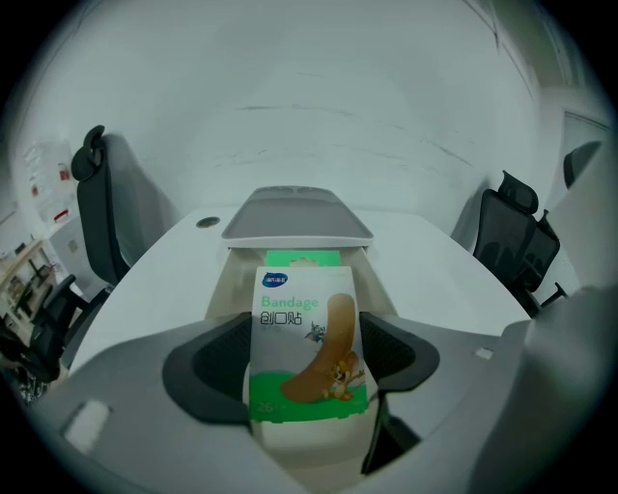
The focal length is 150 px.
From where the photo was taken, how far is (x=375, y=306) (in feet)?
0.459

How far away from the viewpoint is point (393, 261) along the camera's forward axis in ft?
0.962

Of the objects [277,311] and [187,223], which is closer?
[277,311]

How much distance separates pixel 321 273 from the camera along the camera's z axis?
9.8 cm

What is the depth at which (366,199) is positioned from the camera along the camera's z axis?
0.518 meters

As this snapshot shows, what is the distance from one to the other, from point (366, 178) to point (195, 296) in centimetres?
57.1

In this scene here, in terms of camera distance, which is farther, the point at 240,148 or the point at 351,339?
the point at 240,148

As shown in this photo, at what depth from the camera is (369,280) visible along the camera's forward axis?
0.514ft

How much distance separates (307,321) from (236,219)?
0.182m

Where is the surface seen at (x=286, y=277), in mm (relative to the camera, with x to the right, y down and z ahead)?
(-16, 22, 96)

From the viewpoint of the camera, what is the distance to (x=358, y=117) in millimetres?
353

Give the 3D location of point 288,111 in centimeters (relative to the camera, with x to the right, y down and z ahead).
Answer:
(-6.1, -38.5, 32.9)

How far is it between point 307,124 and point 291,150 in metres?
0.093

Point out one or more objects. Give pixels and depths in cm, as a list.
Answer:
- open box [376,288]: 14.4 cm

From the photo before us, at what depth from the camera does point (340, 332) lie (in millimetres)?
81

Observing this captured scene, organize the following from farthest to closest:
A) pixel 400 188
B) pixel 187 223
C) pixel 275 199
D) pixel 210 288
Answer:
pixel 400 188 → pixel 187 223 → pixel 275 199 → pixel 210 288

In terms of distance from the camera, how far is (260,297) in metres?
0.089

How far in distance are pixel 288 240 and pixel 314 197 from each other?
0.560 feet
